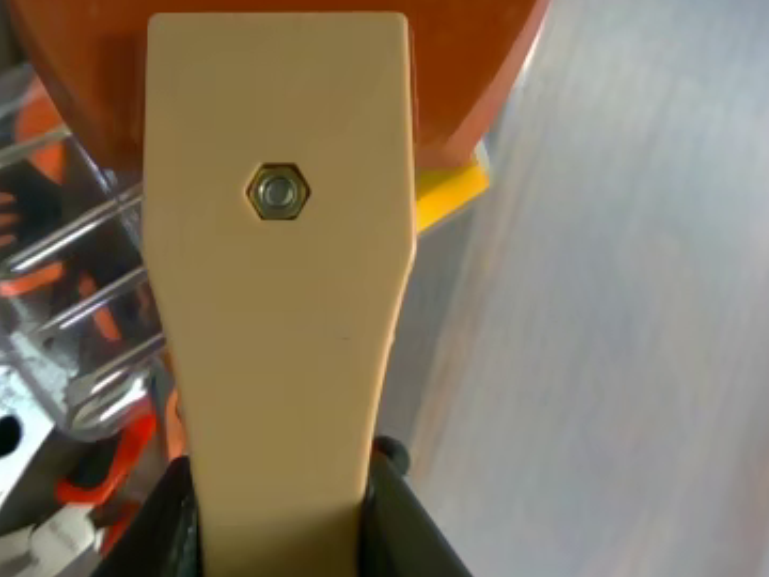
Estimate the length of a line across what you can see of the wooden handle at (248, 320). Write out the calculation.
Real size ≈ 2.6 cm
Edges: (163, 320), (394, 320)
Size in pixels = 394 − 163 = 231 px
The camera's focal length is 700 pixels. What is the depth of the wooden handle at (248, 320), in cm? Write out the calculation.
Depth = focal length × real size ÷ size in pixels = 700 × 2.6 ÷ 231 = 7.9 cm
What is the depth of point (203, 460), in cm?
7.9
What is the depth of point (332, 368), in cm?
7.9
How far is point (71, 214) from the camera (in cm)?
16.3
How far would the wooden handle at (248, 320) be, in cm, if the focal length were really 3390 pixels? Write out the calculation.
Depth = focal length × real size ÷ size in pixels = 3390 × 2.6 ÷ 231 = 38.2 cm
